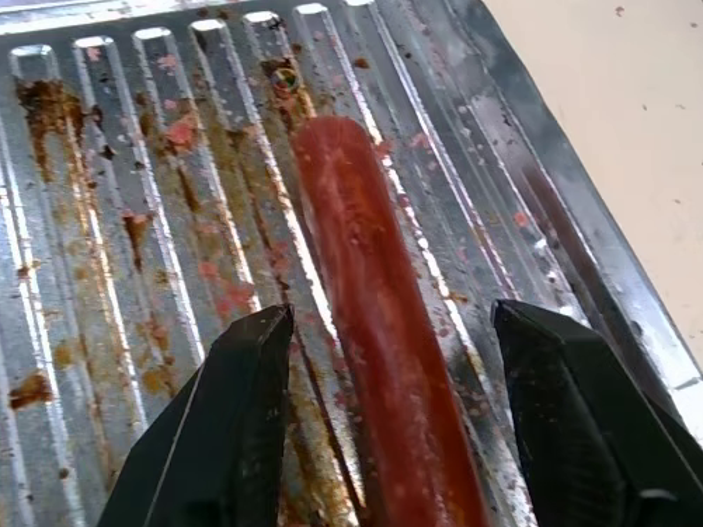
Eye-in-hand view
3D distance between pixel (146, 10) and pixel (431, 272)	3.6 inches
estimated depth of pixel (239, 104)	5.0 inches
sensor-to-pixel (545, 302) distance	4.6 inches
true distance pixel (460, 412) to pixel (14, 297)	3.4 inches
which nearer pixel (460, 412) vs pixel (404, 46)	pixel (460, 412)
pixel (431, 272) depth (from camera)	4.6 inches
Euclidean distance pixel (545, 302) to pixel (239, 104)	3.2 inches
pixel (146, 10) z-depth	5.2 inches
